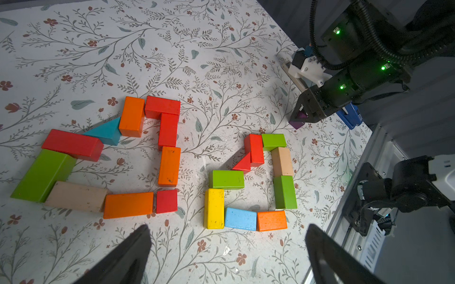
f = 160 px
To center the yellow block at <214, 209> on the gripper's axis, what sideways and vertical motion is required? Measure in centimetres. left: 2.2 cm; down: 12.3 cm
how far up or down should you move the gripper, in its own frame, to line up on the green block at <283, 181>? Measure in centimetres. down: 12.8 cm
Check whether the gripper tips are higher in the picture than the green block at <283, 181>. no
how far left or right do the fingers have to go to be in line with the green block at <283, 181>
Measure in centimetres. right: 11.5 cm
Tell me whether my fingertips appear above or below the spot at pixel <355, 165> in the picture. below
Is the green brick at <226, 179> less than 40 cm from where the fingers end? yes
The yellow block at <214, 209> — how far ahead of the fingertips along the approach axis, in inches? approx. 4.9 in
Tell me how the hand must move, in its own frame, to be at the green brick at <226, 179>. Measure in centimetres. left: 0.1 cm; down: 9.7 cm; forward: 16.2 cm
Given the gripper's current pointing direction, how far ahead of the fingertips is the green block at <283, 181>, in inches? approx. 7.6 in
